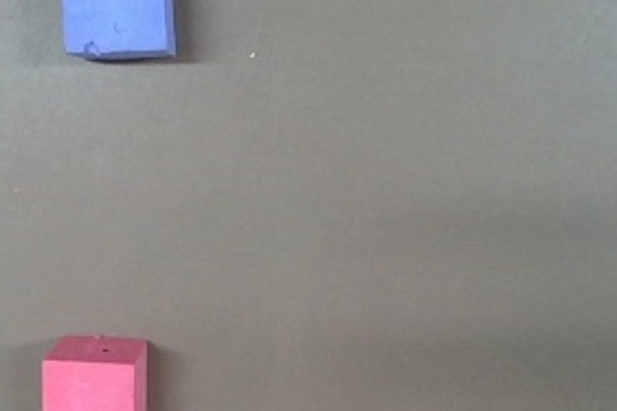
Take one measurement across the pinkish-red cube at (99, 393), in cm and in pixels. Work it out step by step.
Real size ≈ 6.6 cm
Endpoints: (42, 393), (146, 393)
Apparent size = 146 - 42 = 104 px
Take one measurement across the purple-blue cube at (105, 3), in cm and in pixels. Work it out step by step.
Real size ≈ 6.4 cm
Endpoints: (64, 6), (171, 0)
Apparent size = √((171 - 64)² + (6 - 0)²) = 107 px
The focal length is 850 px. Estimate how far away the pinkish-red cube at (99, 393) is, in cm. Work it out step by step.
Distance = focal length × real size / apparent size = 850 × 6.6 / 104 = 53.9 cm
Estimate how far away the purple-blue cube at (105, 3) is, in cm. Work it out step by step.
Distance = focal length × real size / apparent size = 850 × 6.4 / 107 = 50.8 cm
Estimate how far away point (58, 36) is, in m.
0.562
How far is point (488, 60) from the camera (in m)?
0.556
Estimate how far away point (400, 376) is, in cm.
59.9
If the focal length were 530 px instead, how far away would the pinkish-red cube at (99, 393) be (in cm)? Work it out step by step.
Distance = focal length × real size / apparent size = 530 × 6.6 / 104 = 33.6 cm
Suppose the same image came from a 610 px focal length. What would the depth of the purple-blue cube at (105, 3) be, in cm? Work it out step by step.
Distance = focal length × real size / apparent size = 610 × 6.4 / 107 = 36.5 cm
